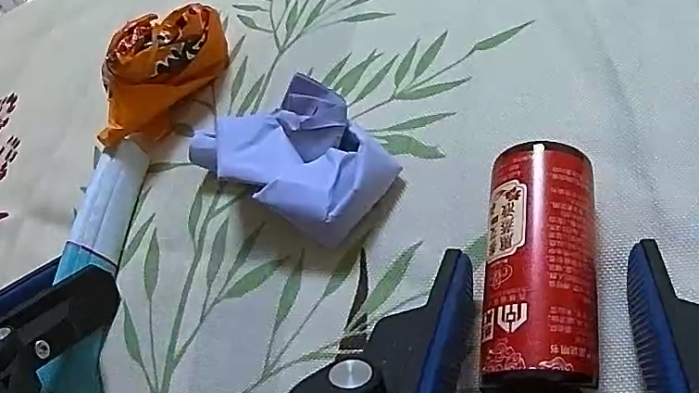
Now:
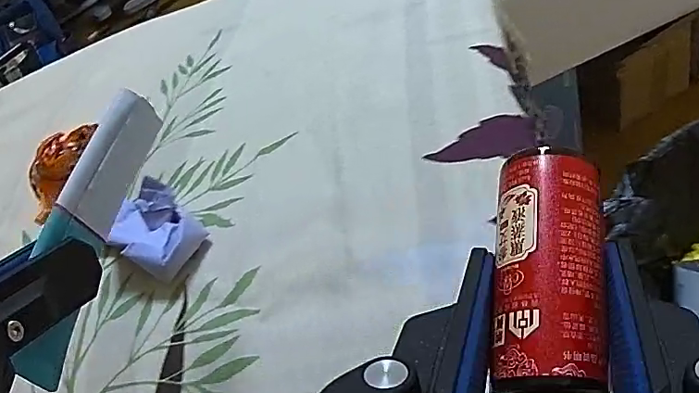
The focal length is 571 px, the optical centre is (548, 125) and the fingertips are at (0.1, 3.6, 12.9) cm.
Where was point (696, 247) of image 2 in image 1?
out of view
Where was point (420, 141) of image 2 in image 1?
out of view
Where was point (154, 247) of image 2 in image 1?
[312, 190]
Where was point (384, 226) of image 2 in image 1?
out of view
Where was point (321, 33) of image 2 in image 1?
out of view
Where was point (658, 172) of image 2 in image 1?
out of view
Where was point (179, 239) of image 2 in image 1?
[359, 177]
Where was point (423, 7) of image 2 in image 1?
out of view
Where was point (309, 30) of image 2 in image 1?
out of view
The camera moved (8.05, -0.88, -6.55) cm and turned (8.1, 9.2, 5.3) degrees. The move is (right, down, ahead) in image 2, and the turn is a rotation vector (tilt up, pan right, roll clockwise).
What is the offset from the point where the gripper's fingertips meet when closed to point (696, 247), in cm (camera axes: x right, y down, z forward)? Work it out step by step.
In image 1: out of view, so can't triangulate
Depth by eye ≈ 32.3 cm
Right of the camera ≈ 8.8 cm
Down from the camera ≈ 7.2 cm
Offset = (right, down, depth) − fingertips = (8.8, 7.2, 32.3) − (0.1, 3.6, 12.9) = (8.7, 3.6, 19.4) cm
If I closed now, would that point be between the fingertips? no
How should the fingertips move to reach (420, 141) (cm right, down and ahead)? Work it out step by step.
In image 1: out of view, so can't triangulate
Depth by eye ≈ 24.1 cm
Right of the camera = (x − centre x) × depth / focal length = (420 − 548) × 24.1 / 571 = -5.4 cm
Down from the camera = (y − centre y) × depth / focal length = (141 − 125) × 24.1 / 571 = 0.7 cm
Offset = (right, down, depth) − fingertips = (-5.4, 0.7, 24.1) − (0.1, 3.6, 12.9) = (-5.5, -2.9, 11.2) cm
If I closed now, would that point be between the fingertips? no
